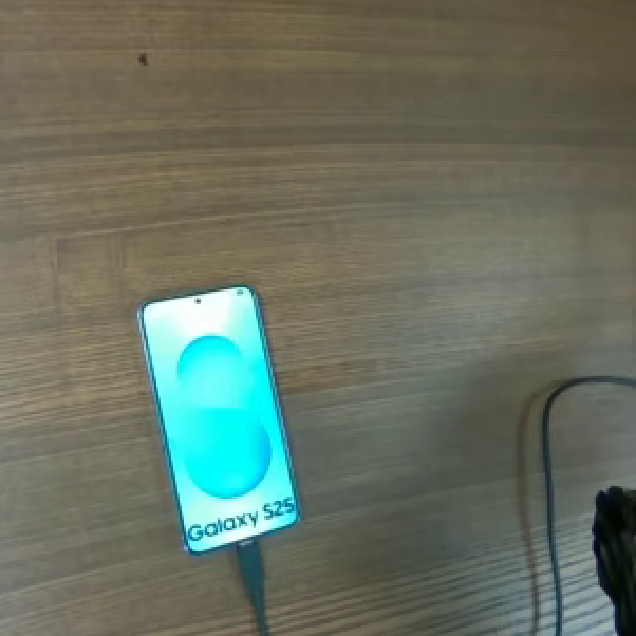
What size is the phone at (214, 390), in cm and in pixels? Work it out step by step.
Physical size ≈ 14.2 cm
Edge pixels: (195, 295), (245, 537)
Size in pixels = √((245 − 195)² + (537 − 295)²) = 247 px
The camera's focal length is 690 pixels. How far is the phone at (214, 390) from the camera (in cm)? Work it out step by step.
Distance = focal length × physical size ÷ size in pixels = 690 × 14.2 ÷ 247 = 39.7 cm
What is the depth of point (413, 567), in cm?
43.1
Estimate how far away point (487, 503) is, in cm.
45.4
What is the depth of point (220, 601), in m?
0.390
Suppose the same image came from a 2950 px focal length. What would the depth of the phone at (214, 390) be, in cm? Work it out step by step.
Distance = focal length × physical size ÷ size in pixels = 2950 × 14.2 ÷ 247 = 169.6 cm
